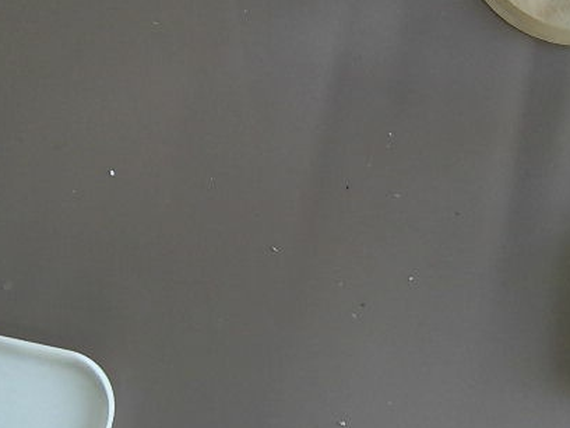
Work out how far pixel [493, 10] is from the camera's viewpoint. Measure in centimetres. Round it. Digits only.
42
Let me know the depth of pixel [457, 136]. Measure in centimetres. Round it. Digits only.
41
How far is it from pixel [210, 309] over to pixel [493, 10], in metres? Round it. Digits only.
0.26
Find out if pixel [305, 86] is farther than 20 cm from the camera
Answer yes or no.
Yes.
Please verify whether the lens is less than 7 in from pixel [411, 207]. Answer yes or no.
No.
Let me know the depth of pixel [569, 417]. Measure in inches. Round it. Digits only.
15
